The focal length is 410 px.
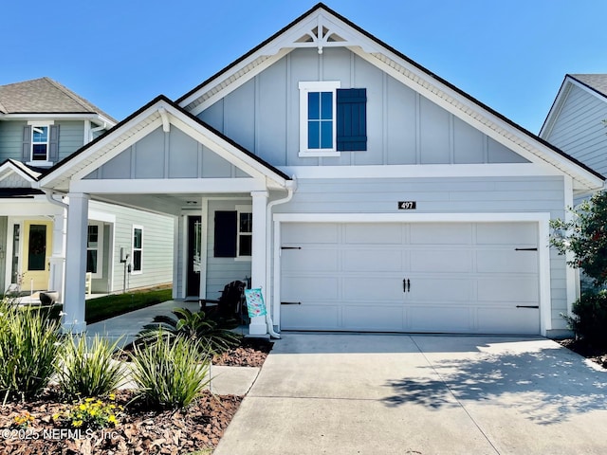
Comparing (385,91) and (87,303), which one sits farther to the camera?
(87,303)

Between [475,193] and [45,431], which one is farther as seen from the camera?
[475,193]

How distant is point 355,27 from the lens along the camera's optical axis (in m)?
8.05

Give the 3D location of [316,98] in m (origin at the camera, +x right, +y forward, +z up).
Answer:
(0.26, 8.41, 2.63)

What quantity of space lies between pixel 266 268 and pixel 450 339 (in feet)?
11.9

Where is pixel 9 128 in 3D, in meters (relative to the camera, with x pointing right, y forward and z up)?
(-9.95, 14.02, 3.36)

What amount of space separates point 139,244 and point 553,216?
1408 centimetres

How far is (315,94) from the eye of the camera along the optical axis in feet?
27.6

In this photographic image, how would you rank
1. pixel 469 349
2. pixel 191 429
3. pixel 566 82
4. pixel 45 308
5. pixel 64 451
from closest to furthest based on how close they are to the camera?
pixel 64 451 < pixel 191 429 < pixel 469 349 < pixel 45 308 < pixel 566 82

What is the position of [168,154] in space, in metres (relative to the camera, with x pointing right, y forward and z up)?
(-2.45, 7.50, 1.33)

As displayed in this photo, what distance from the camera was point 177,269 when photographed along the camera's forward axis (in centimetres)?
1230

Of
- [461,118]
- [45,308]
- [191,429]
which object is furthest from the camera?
[45,308]

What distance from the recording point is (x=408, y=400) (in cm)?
456

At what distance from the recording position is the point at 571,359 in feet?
20.4

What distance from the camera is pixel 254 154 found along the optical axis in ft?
25.4

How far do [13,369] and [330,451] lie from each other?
3134 millimetres

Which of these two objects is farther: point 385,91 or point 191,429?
point 385,91

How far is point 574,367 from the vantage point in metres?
5.84

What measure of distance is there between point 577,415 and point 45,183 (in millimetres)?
8685

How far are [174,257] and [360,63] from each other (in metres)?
7.58

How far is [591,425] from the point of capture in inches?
156

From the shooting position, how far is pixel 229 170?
7445 mm

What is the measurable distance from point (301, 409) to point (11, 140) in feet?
48.0
